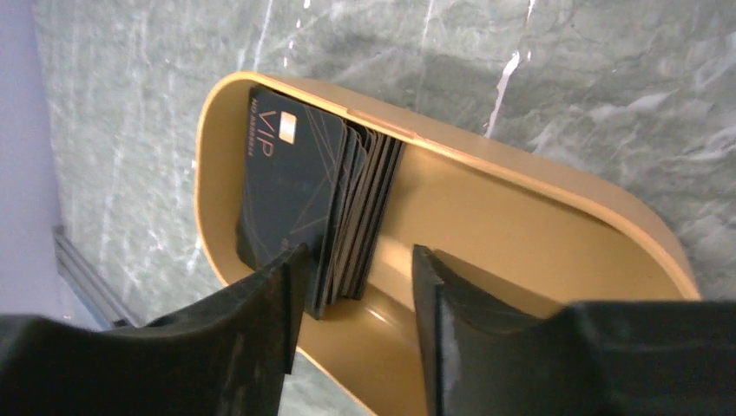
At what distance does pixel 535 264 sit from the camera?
0.130 meters

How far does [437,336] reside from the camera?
9.0 cm

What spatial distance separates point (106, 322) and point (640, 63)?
56.0 centimetres

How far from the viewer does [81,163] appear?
1.305 feet

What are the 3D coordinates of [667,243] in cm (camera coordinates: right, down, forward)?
(6.7, 0.8, 8.5)

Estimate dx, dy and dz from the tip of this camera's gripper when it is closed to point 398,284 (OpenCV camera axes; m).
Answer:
(0.016, 0.016, 0.018)

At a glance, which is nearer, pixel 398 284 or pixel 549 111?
pixel 549 111

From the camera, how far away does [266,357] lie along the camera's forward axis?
0.091 m

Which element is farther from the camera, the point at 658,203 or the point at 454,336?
the point at 658,203

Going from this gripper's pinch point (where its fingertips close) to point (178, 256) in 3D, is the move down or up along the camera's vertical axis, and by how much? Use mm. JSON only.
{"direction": "down", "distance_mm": 23}

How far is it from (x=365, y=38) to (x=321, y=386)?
192 mm

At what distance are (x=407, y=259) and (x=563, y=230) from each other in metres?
0.063

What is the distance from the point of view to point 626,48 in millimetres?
107

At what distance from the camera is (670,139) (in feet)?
0.344

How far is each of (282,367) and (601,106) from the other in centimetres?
12.2

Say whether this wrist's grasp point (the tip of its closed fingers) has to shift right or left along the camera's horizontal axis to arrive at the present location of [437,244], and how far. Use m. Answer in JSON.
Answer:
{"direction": "right", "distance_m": 0.031}

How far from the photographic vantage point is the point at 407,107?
153mm

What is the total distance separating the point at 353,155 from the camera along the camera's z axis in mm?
135

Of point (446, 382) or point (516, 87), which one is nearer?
point (446, 382)

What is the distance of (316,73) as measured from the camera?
6.98 inches

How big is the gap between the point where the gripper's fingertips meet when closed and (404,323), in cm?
4.4

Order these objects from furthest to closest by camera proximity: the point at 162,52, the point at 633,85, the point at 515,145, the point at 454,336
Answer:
1. the point at 162,52
2. the point at 515,145
3. the point at 633,85
4. the point at 454,336

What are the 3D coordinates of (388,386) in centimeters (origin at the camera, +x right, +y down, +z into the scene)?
(0.5, 7.0, 14.5)

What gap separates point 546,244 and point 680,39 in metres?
0.068

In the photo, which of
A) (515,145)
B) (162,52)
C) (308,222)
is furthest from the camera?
(162,52)

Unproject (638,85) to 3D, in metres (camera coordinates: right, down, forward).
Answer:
(0.075, -0.035, 0.107)
